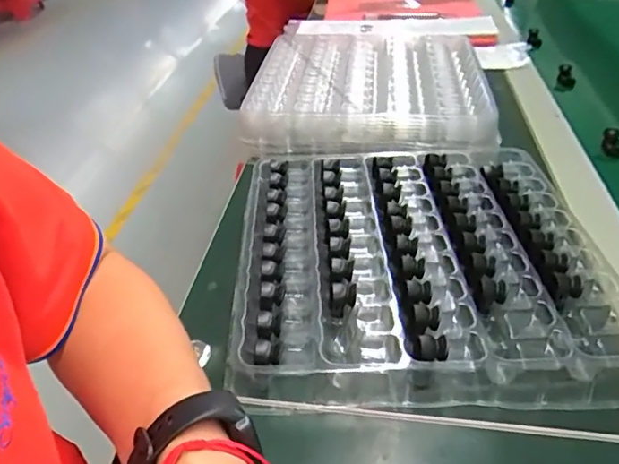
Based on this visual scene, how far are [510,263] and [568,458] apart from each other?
0.135 m

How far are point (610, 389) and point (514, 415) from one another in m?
0.061

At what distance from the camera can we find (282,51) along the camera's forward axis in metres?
0.658

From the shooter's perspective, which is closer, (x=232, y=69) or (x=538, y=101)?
(x=538, y=101)

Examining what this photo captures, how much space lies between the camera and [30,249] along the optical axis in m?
0.247

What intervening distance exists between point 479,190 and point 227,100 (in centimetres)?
109.2

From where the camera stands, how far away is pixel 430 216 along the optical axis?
418 millimetres

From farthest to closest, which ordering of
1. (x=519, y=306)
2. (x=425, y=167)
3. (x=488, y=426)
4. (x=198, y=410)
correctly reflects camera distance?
(x=425, y=167)
(x=519, y=306)
(x=488, y=426)
(x=198, y=410)

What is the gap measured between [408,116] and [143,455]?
0.411 meters

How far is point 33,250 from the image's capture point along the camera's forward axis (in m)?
0.249

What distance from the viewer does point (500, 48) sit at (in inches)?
30.65

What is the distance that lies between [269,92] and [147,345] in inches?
14.21

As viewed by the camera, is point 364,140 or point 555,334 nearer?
point 555,334

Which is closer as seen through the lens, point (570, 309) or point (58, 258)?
point (58, 258)

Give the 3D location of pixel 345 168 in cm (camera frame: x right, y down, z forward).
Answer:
(3.3, -5.8, 48.7)

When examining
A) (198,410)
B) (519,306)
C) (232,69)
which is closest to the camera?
(198,410)

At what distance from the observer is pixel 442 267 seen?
1.233ft

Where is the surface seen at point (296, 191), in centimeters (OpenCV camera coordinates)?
(-1.2, -3.6, 46.1)

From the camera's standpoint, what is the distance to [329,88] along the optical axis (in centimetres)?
61.7

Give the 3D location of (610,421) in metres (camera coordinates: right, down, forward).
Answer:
(0.169, 0.106, 0.302)

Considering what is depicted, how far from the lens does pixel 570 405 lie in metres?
0.311

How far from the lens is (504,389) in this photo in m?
0.322

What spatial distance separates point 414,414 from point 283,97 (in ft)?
1.271
